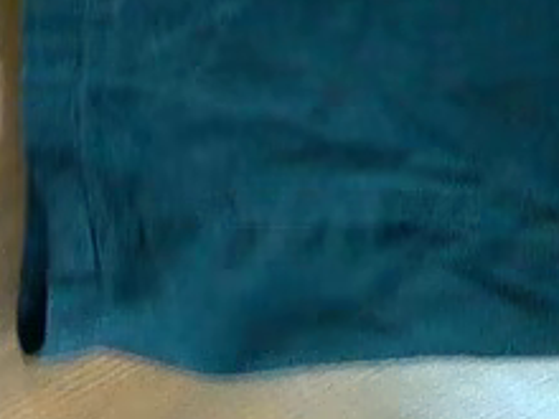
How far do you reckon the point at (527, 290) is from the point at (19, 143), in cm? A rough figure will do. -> 15
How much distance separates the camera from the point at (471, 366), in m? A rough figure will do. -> 0.26
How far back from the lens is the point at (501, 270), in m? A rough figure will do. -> 0.25
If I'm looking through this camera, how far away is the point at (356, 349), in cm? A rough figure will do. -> 23
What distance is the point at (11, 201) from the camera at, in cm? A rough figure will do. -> 18
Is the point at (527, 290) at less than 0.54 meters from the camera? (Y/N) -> Y
